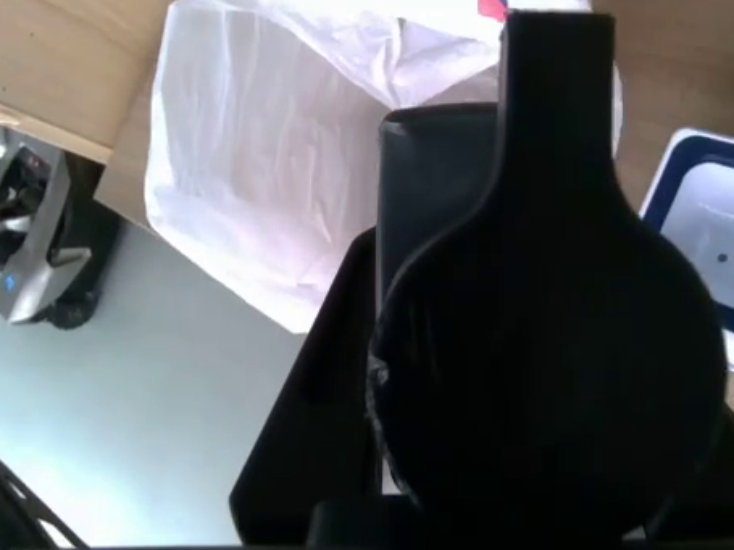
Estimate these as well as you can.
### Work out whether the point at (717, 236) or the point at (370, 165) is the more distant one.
the point at (370, 165)

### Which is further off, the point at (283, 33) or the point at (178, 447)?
the point at (178, 447)

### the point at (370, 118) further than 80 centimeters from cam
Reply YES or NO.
NO

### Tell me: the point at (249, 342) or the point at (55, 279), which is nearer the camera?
the point at (249, 342)

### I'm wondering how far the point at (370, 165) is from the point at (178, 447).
137.1 centimeters

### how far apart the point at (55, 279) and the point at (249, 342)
70.9 centimeters

